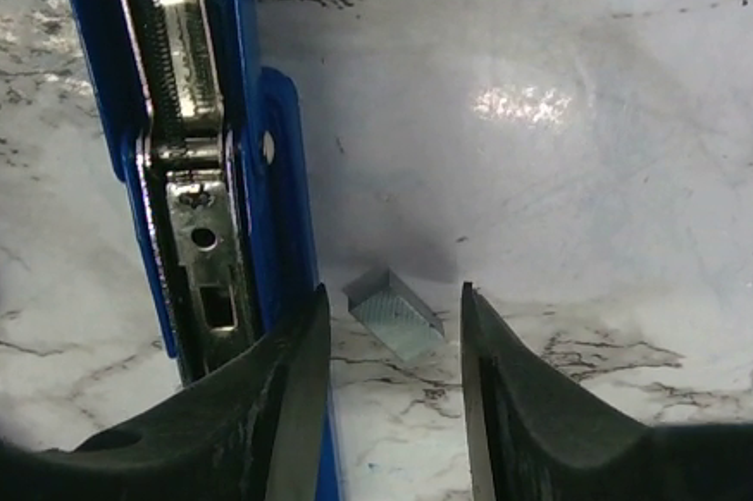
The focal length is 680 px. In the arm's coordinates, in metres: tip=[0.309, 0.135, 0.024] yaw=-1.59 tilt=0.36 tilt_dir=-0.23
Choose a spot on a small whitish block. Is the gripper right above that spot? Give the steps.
Small whitish block: pixel (385, 305)
Spot straight below the gripper: (392, 289)
Offset right in the image ≈ -0.001 m
Offset up in the image ≈ -0.004 m
Image right, in the arm's axes = (cos(yaw), sin(yaw)) = (cos(-1.59), sin(-1.59)) = (-0.019, -1.000)
Image up, in the arm's axes = (-sin(yaw), cos(yaw)) = (1.000, -0.019)
Move = offset right * image right + offset up * image up = -0.001 * (-0.019, -1.000) + (-0.004) * (1.000, -0.019) = (-0.004, 0.001) m
Goal = tip + move = (0.309, 0.135) + (-0.004, 0.001) = (0.305, 0.136) m
Length of the move = sqrt((-0.004)^2 + 0.001^2) = 0.004 m
Lined up (within 0.02 m)? 0.004 < 0.02, so yes
